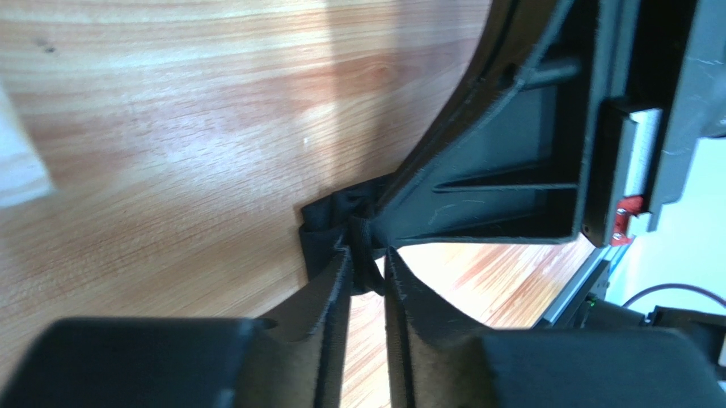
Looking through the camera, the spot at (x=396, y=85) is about 16.5cm away.
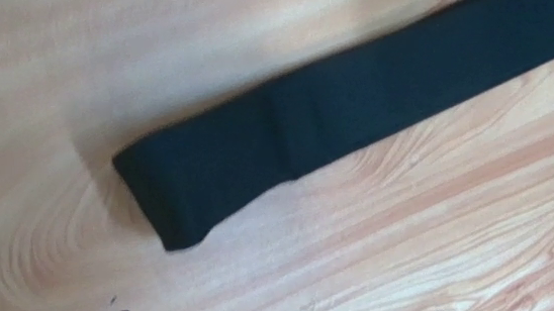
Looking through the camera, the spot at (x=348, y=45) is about 25.7cm away.
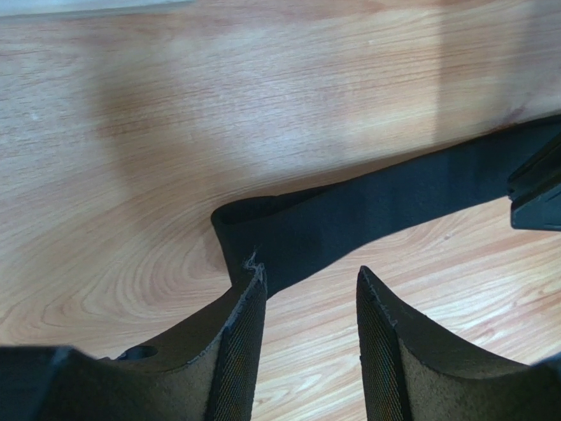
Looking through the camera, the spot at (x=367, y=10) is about 16.0cm away.
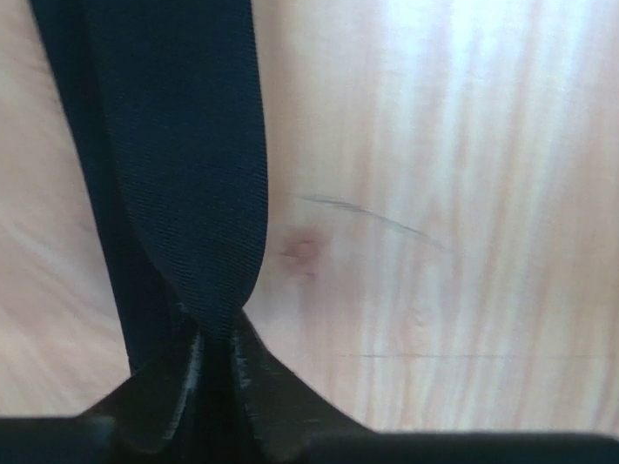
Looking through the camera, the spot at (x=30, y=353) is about 17.3cm away.
